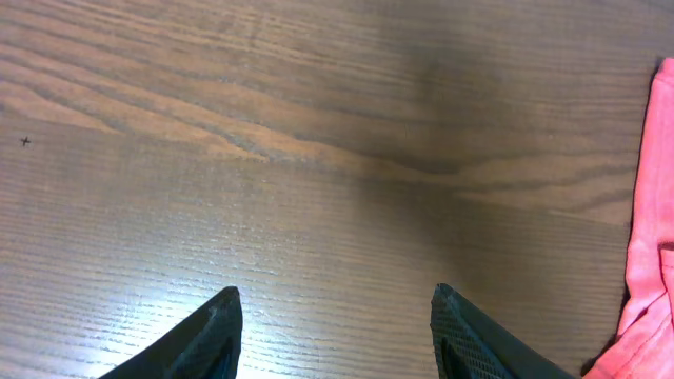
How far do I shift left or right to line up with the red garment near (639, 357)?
219 mm to the right.

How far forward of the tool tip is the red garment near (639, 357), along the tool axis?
101 mm.

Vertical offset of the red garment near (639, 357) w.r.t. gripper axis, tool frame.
141 mm down.

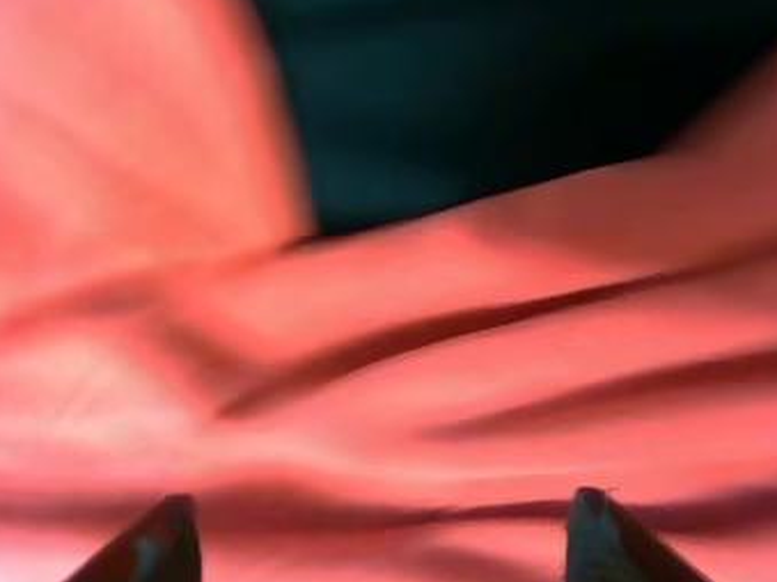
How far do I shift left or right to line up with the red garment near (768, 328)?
93 mm to the right.

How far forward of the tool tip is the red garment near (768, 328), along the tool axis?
85 mm.

